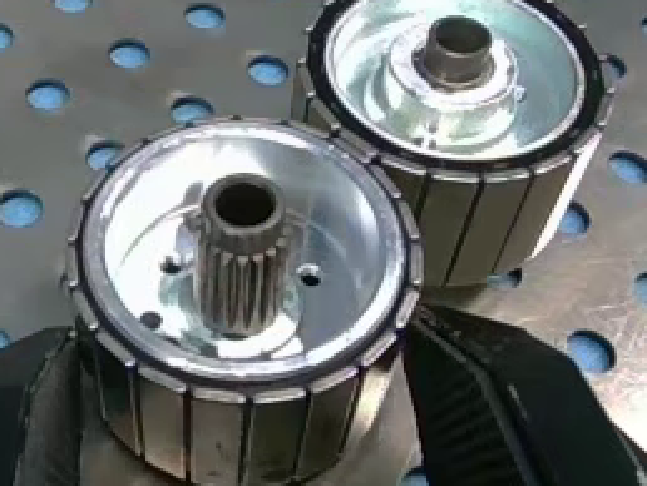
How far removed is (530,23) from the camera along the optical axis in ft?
0.425

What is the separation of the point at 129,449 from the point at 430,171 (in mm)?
46

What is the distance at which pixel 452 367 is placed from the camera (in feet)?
0.357

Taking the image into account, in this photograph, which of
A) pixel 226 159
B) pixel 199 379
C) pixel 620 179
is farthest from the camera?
pixel 620 179

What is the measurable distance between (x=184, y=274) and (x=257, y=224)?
1.0 centimetres

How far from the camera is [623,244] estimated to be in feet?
0.479

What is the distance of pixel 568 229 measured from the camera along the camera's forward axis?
14.7cm

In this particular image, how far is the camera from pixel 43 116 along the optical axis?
14.0 centimetres

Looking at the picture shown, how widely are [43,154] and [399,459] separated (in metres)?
0.064

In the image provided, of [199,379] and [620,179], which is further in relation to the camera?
[620,179]

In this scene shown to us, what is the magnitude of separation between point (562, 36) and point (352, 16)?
26mm

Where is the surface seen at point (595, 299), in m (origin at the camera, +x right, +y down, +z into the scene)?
(0.035, 0.007, 0.139)

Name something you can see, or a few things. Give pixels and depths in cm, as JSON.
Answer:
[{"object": "metal roller", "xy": [244, 296], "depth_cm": 10.7}]

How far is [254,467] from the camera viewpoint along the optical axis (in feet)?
0.346

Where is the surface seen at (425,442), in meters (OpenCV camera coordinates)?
(0.011, 0.023, 0.118)

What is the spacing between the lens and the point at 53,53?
148 mm

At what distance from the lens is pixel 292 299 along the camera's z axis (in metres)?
0.115

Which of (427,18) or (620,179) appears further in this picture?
(620,179)
